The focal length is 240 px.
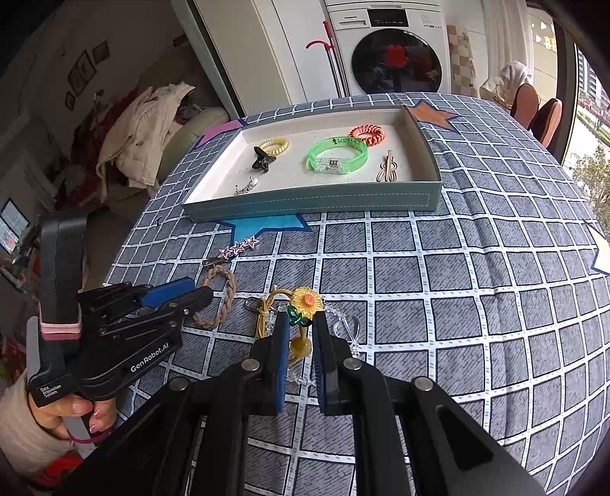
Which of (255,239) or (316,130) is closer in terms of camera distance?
(255,239)

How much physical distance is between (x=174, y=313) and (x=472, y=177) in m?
0.32

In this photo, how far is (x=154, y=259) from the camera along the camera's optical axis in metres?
0.28

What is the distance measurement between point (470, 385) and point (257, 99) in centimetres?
126.1

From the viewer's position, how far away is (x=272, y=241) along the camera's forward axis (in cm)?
22.9

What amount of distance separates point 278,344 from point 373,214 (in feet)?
0.55

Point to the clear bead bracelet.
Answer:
(342, 323)

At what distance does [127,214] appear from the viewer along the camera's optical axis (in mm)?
1185

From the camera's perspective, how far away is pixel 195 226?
0.29 metres

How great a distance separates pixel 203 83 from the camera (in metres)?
0.94

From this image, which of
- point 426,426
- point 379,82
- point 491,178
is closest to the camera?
point 426,426

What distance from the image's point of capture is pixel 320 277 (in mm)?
190

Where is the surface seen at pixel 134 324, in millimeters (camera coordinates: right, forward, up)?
(-110, 126, -43)

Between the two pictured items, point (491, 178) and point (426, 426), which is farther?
point (491, 178)

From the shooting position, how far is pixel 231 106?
100.9 cm

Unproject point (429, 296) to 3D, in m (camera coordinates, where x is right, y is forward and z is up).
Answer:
(0.098, 0.154, -0.026)

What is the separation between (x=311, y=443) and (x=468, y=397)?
10.8 centimetres

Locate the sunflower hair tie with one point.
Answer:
(305, 300)

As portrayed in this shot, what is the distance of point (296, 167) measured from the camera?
0.950 feet
